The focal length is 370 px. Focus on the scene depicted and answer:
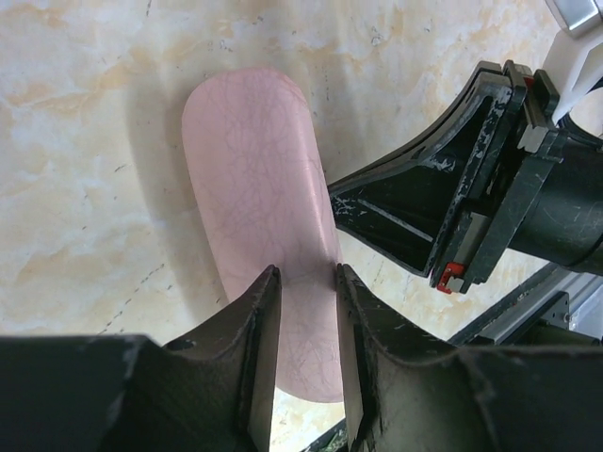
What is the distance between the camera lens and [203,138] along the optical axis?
0.141 meters

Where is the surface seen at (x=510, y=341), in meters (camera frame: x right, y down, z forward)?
(0.235, 0.132, 0.419)

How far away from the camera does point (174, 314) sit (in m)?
0.191

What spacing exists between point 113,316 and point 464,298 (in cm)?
30.8

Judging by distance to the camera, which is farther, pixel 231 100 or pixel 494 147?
pixel 494 147

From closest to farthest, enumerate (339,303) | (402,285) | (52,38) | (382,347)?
(382,347) → (339,303) → (52,38) → (402,285)

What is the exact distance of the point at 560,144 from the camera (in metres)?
0.132

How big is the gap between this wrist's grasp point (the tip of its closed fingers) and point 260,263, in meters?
0.020

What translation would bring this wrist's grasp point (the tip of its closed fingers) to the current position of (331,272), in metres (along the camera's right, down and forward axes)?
(0.008, -0.002, -0.011)

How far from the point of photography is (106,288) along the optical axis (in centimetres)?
17.1

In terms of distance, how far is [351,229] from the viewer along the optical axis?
21.4cm

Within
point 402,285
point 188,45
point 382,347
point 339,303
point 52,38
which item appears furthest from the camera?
point 402,285

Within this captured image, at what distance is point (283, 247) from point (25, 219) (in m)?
0.108

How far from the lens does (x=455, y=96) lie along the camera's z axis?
1.012ft

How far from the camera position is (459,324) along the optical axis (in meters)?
0.359

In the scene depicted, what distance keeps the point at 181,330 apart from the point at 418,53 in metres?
0.253

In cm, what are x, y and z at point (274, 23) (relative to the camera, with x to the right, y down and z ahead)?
(-1.8, -11.4, 20.4)

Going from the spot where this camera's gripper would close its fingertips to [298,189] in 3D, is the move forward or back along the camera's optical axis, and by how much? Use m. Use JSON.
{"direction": "back", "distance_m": 0.020}

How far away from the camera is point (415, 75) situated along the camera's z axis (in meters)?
0.276

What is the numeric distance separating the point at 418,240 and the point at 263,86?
0.377ft

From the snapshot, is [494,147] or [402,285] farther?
[402,285]

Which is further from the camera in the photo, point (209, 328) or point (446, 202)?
point (446, 202)

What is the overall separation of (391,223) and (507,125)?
75mm

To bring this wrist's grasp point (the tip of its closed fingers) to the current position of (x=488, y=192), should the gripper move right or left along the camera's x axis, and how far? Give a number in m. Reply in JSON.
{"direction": "right", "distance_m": 0.082}

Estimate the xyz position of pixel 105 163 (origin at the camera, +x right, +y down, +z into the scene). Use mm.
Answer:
(-90, -28, 164)

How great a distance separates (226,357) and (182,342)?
18mm

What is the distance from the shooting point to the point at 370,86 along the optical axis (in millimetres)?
251
